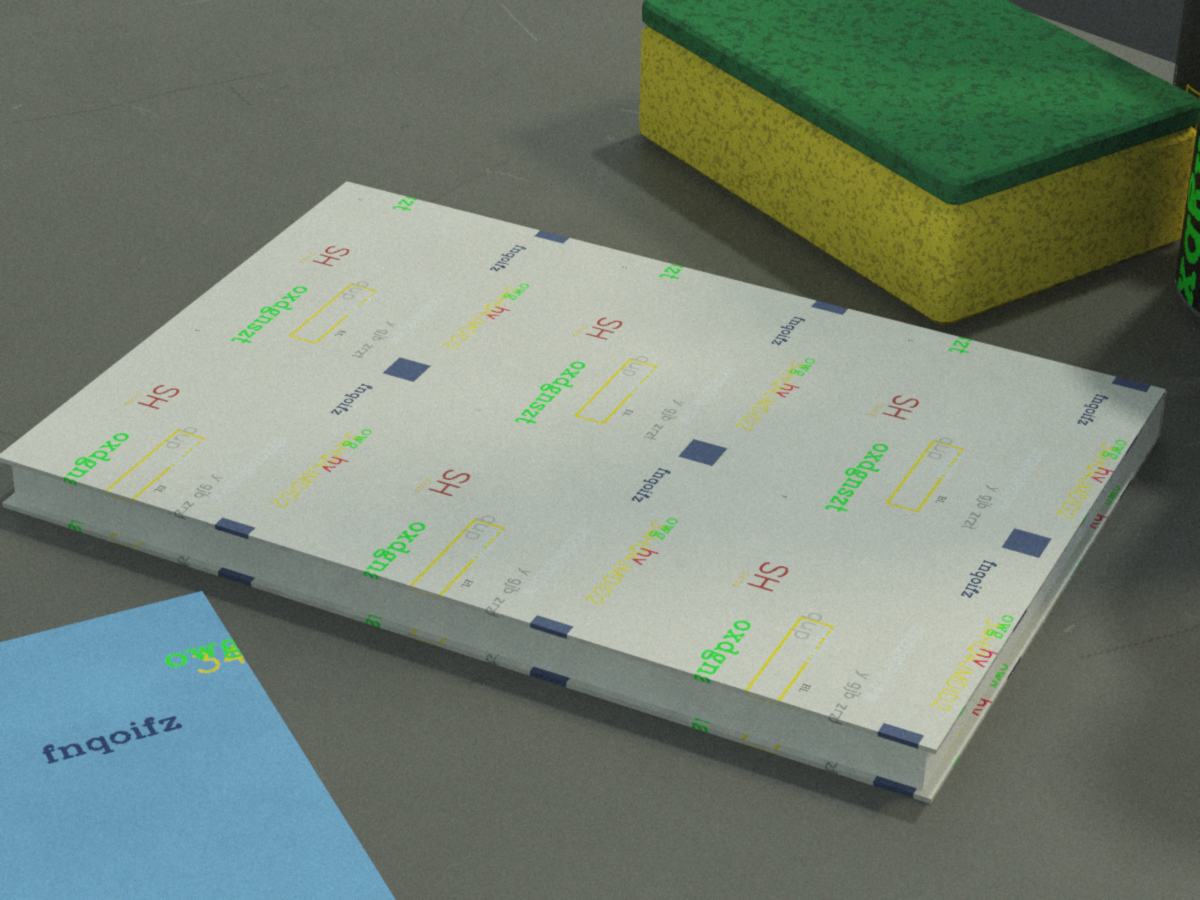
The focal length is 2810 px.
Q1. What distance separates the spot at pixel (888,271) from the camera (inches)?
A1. approx. 23.4 inches

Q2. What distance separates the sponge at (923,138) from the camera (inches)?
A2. approx. 23.0 inches

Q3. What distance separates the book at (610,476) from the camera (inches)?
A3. approx. 20.4 inches

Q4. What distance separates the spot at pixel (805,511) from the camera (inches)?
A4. approx. 20.0 inches

